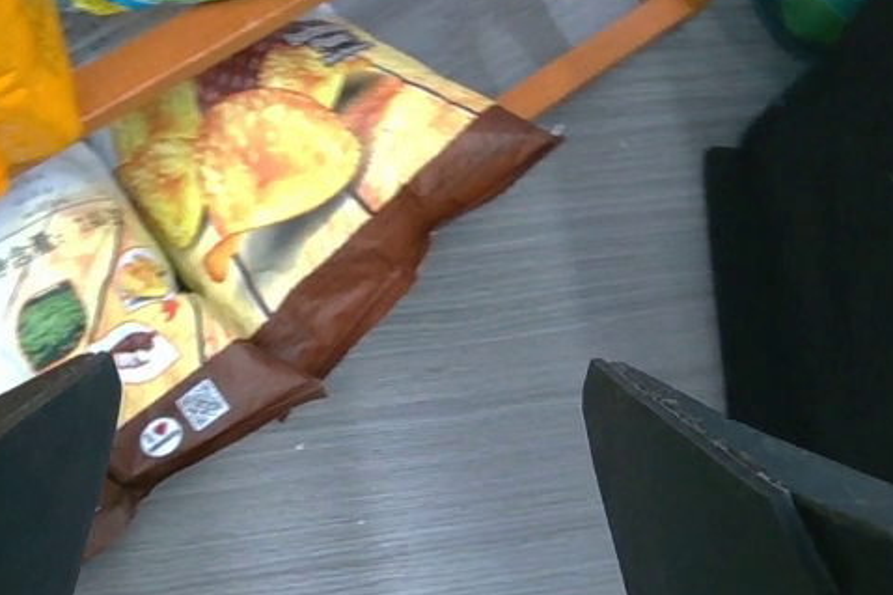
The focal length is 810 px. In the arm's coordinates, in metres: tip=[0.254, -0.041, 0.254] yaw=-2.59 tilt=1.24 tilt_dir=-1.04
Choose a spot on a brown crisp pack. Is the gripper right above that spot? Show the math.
Brown crisp pack: at (306, 157)
Going straight down, the gripper lands at: (325, 500)
Error right in the picture: about -0.012 m
Error up in the picture: about 0.132 m
Picture right, in the arm's axes = (cos(yaw), sin(yaw)) = (cos(-2.59), sin(-2.59)) = (-0.852, -0.524)
Picture up, in the arm's axes = (-sin(yaw), cos(yaw)) = (0.524, -0.852)
Move = error right * picture right + error up * picture up = -0.012 * (-0.852, -0.524) + 0.132 * (0.524, -0.852) = (0.079, -0.106) m
Target = tip + move = (0.254, -0.041) + (0.079, -0.106) = (0.333, -0.147) m
Length of the move = sqrt(0.079^2 + (-0.106)^2) = 0.132 m
Lined up (within 0.02 m)? 0.132 >= 0.02, so no
